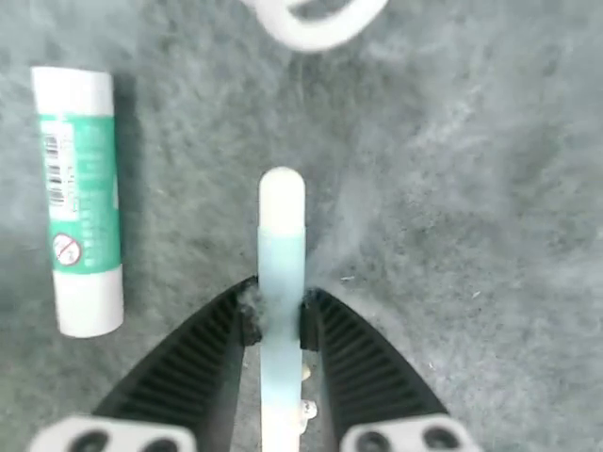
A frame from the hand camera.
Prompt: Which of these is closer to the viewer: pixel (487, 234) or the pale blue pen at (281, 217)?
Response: The pale blue pen at (281, 217) is closer to the camera.

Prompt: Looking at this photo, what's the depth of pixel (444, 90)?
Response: Estimated at 13.5 cm.

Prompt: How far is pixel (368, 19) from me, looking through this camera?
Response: About 12.9 cm.

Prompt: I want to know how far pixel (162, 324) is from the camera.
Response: Estimated at 15.9 cm.

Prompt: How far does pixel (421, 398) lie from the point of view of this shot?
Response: Close to 8.7 cm.

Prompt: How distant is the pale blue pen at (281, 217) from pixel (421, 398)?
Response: roughly 5.8 cm

